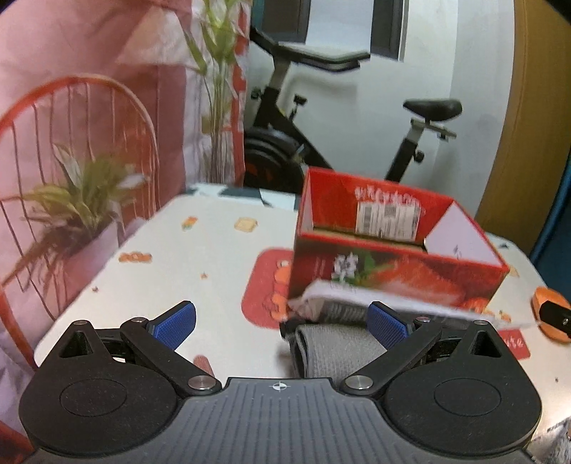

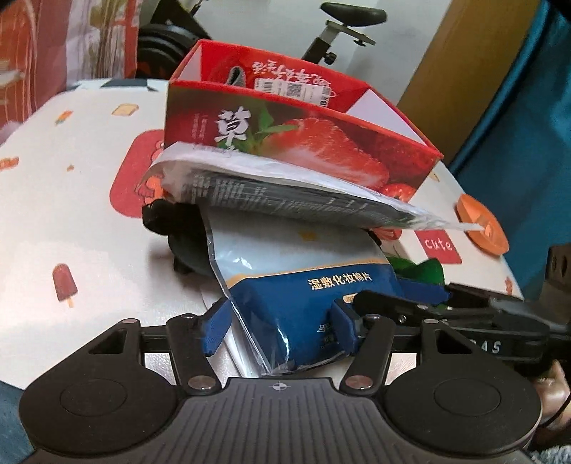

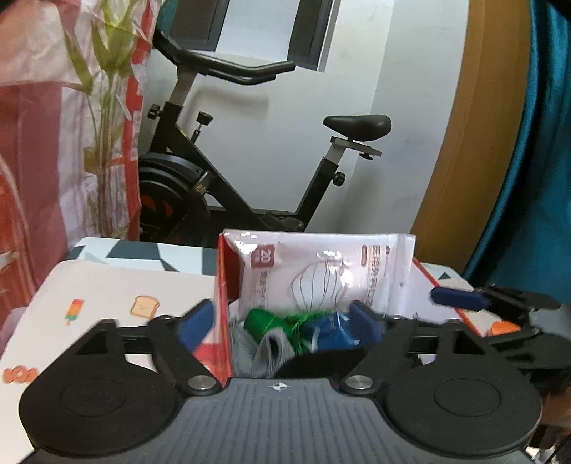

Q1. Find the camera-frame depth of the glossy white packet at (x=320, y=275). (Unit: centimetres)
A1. About 34.6 cm

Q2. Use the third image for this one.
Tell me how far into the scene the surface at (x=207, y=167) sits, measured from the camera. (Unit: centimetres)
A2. About 85.2 cm

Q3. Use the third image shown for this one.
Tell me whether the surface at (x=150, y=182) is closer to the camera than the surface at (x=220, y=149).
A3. Yes

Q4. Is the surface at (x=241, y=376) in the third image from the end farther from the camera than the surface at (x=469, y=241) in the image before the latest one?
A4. No

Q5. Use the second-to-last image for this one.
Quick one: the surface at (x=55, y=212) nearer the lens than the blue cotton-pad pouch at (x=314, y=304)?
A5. No

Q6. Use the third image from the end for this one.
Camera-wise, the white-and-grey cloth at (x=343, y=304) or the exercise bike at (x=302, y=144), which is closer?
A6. The white-and-grey cloth

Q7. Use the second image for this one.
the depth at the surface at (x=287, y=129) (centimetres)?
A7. About 22.0 cm

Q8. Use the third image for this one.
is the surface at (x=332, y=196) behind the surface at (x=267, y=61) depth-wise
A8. Yes

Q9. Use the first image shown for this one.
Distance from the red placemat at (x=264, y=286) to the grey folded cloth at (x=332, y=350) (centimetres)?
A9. About 20.0 cm

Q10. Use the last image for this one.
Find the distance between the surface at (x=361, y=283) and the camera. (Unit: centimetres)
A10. About 36.7 cm

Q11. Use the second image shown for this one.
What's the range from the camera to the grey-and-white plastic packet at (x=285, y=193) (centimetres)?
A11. About 17.3 cm

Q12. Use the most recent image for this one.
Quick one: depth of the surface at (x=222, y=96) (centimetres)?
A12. About 97.1 cm

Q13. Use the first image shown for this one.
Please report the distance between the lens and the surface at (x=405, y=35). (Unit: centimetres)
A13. About 87.2 cm

